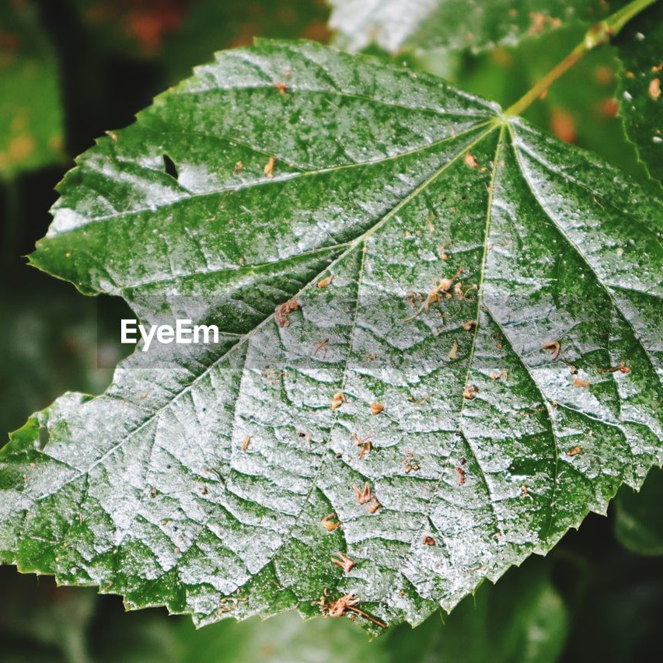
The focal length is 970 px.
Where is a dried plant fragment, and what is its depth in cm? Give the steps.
Location: (345, 607)
Edge pixels: (313, 603), (387, 625)
Apparent span = sqrt((387 - 313)^2 + (625 - 603)^2) = 77 px
Physical span: about 1.1 cm
Depth = focal length * physical span / apparent span = 970 * 1.1 / 77 = 13.9 cm
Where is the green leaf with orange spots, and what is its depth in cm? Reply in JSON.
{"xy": [349, 350], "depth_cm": 14.1}
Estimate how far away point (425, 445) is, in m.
0.137
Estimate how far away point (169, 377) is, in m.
0.141
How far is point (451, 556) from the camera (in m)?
0.134
